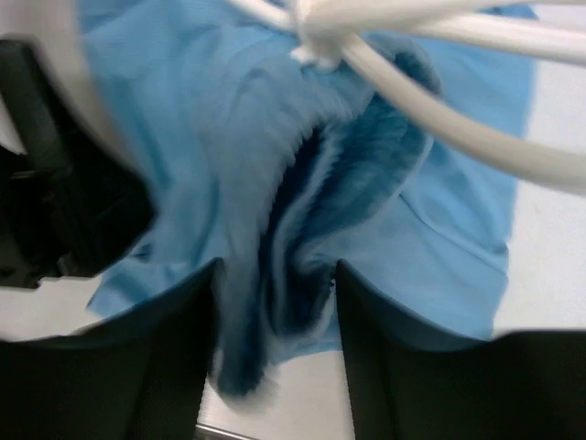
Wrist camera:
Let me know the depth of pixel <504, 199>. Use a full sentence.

Measured from the camera, pixel <504, 199> is 22.6 cm away.

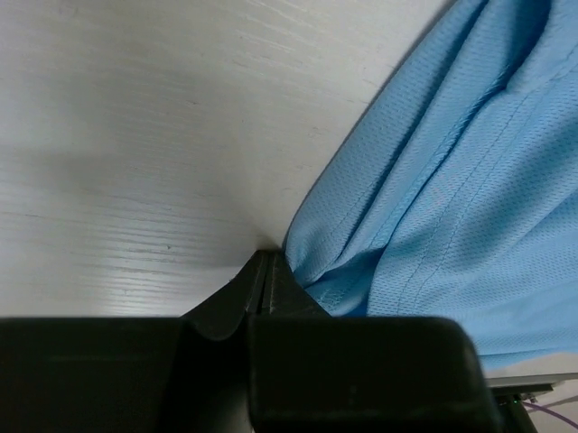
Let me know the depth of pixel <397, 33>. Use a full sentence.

Measured from the camera, pixel <397, 33> is 8.4 cm away.

